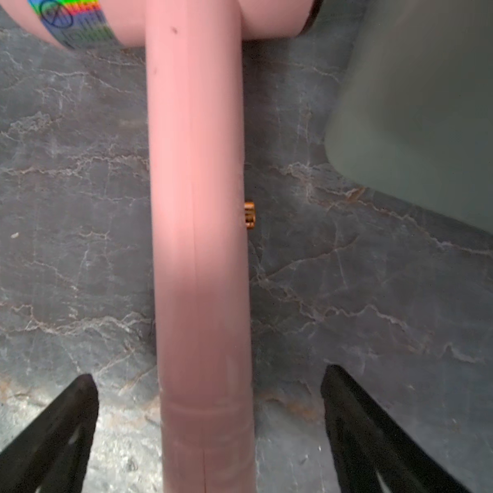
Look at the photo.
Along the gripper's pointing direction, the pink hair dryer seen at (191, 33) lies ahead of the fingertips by 4 cm.
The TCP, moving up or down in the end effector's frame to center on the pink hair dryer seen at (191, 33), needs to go 10 cm up.
